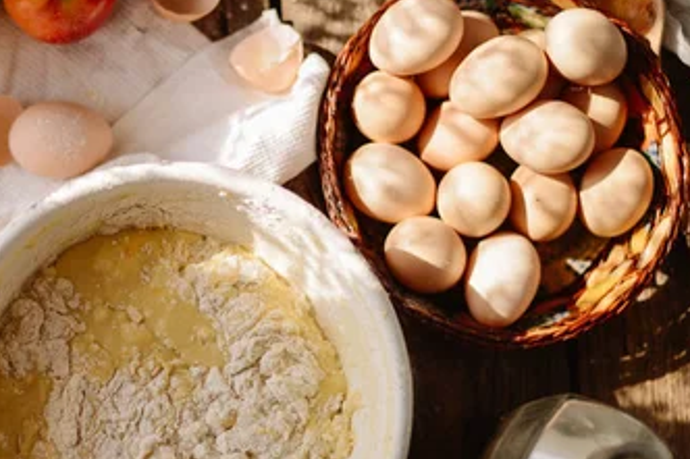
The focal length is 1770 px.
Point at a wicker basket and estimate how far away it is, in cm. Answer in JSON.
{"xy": [568, 260], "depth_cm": 107.8}
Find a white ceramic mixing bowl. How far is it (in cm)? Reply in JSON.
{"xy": [298, 264], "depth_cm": 101.8}
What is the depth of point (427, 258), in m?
1.026
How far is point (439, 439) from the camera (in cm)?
108.6
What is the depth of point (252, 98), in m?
1.095
